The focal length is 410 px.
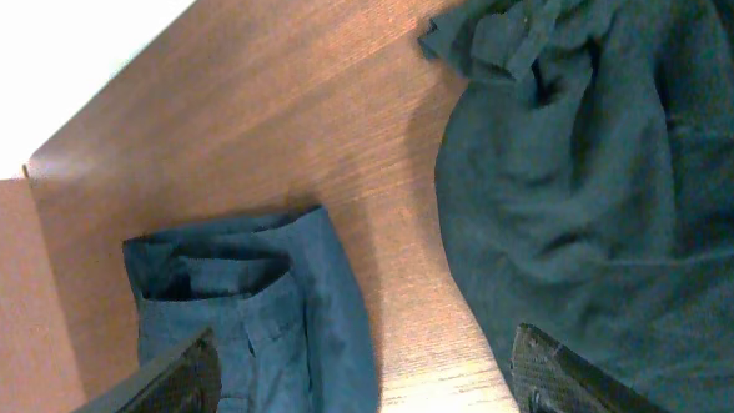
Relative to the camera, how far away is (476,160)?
278 millimetres

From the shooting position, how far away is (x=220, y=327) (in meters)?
0.353

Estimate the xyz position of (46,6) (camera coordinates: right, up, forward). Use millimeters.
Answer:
(-276, 172, 348)

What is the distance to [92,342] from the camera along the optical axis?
539 mm

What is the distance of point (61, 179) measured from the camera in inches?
21.59

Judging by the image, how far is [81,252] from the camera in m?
0.537

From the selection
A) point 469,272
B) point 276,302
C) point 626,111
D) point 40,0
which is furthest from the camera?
point 40,0

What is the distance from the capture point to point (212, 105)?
0.398 metres

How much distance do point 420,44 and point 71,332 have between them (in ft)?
1.980

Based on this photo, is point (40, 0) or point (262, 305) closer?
point (262, 305)

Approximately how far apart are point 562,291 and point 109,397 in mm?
257

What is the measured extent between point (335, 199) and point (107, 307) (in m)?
0.377

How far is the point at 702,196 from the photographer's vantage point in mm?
220

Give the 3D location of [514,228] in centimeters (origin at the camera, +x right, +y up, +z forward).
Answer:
(9.9, -1.5, 27.0)

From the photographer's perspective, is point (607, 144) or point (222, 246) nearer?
point (607, 144)

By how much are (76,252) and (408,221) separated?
48.5 cm

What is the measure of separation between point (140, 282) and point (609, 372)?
1.342ft

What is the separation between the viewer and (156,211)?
454 millimetres

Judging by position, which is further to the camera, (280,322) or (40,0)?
(40,0)

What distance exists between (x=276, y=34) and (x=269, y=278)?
213mm

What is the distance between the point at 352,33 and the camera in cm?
31.7

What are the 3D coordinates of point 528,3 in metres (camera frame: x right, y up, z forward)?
(0.097, 0.122, 0.240)

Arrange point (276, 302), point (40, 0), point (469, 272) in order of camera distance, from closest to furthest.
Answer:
point (469, 272), point (276, 302), point (40, 0)
